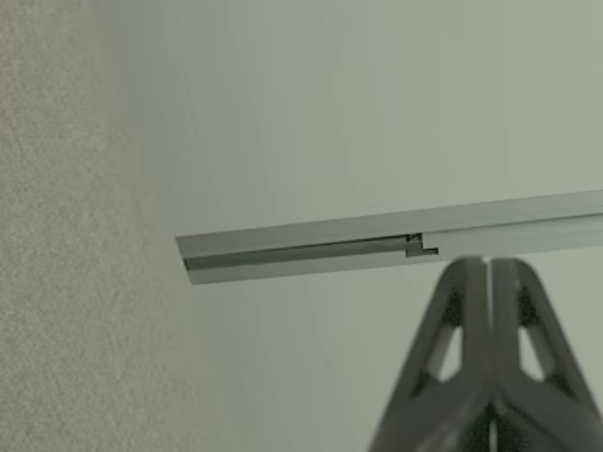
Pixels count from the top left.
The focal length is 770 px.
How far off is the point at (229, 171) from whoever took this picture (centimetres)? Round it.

47 cm

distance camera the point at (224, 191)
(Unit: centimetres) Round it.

48 cm

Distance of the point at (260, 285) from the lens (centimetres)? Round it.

52 cm

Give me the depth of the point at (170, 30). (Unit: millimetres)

429 mm

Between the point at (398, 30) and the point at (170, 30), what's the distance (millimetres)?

119 mm

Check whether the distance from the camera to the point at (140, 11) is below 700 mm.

Yep

